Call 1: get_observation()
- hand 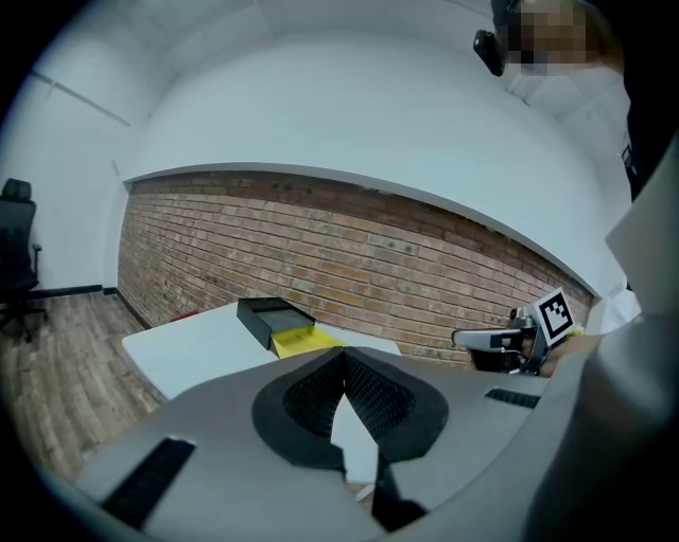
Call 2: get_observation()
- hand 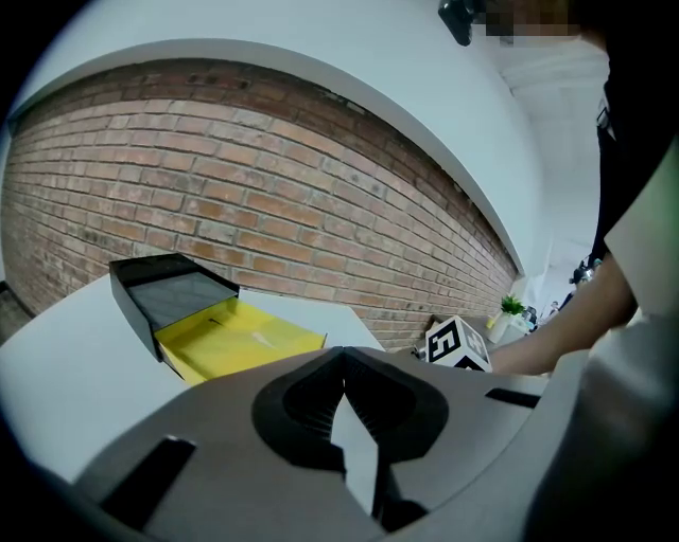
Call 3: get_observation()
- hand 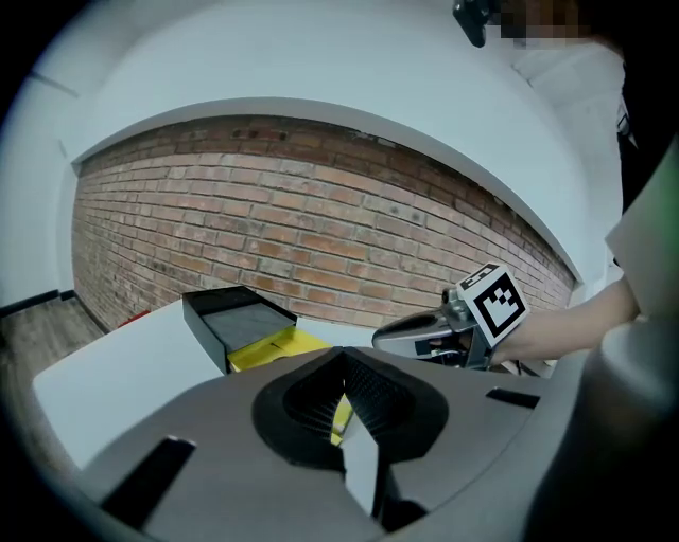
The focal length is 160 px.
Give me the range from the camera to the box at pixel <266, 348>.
approximately 13.3 in
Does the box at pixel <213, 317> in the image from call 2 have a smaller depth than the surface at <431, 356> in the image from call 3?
nope
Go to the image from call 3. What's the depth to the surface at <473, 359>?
approximately 5.4 in
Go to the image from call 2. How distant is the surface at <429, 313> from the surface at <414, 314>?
approximately 5.4 in
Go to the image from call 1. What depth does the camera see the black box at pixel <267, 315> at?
approximately 21.3 in
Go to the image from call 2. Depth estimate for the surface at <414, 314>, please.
approximately 31.6 in
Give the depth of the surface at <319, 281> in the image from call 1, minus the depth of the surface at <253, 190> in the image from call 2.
13.8 in
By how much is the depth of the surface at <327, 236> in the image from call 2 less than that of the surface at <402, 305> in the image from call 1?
8.1 in
